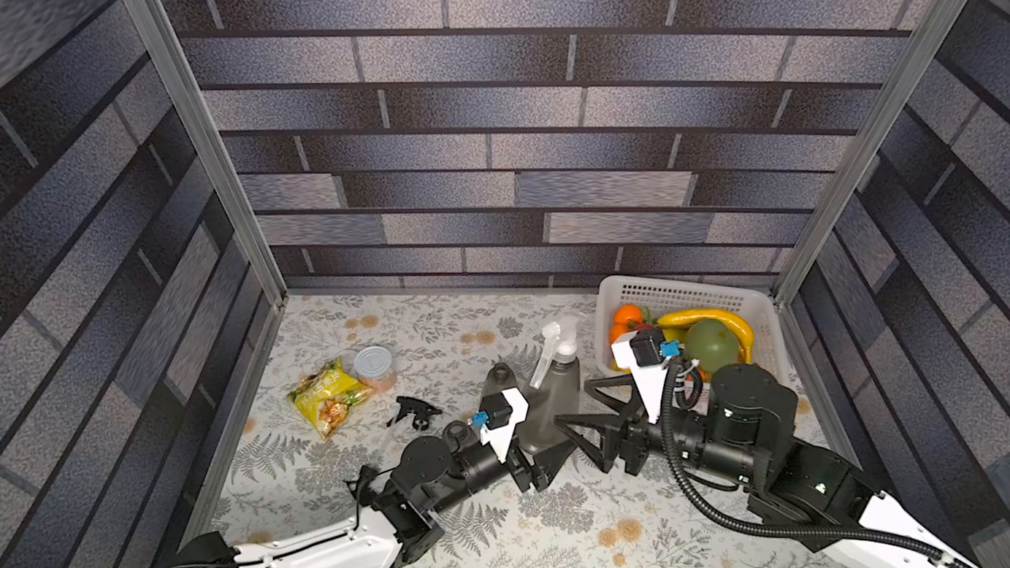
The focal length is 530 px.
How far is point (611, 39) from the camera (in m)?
0.862
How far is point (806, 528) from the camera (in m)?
0.460
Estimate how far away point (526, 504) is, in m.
0.917
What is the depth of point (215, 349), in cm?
102.0
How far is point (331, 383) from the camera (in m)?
1.018
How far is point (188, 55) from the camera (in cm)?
86.3
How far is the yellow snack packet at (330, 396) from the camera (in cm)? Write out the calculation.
Actual span ~ 11.1 cm
Opposite edges: (307, 416), (352, 375)
Span in the image = sqrt((352 - 307)**2 + (416 - 375)**2) = 61 px
Depth = focal length * actual span / span in the image = 530 * 11.1 / 61 = 96.4 cm
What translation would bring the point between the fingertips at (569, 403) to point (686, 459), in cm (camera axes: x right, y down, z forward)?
10.7, 4.7, -8.6
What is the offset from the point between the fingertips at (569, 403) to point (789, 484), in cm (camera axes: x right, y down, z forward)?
17.8, 5.5, -14.7
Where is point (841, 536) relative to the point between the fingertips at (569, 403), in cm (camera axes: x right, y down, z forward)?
20.6, 9.1, -17.7
